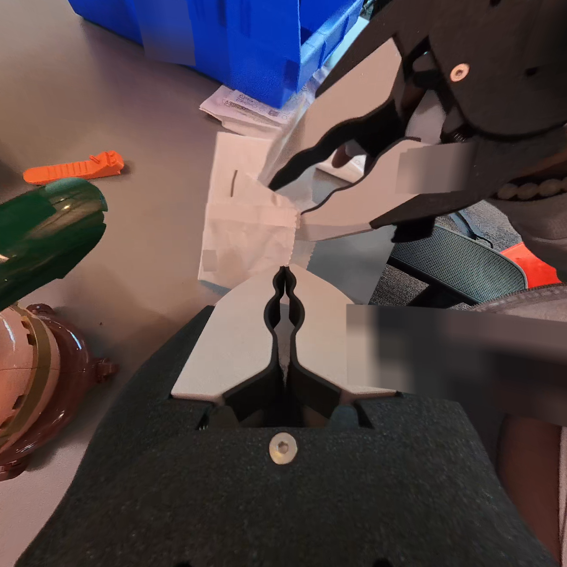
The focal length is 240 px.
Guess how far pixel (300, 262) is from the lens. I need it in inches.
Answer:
6.6 inches.
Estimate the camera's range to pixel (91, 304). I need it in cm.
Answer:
17.3 centimeters.
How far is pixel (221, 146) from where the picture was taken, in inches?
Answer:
6.6 inches.
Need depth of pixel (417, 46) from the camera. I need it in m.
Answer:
0.103 meters.
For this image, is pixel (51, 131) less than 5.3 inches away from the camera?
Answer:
Nope.
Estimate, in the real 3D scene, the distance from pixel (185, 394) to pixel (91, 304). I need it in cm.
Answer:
15.7 centimeters.
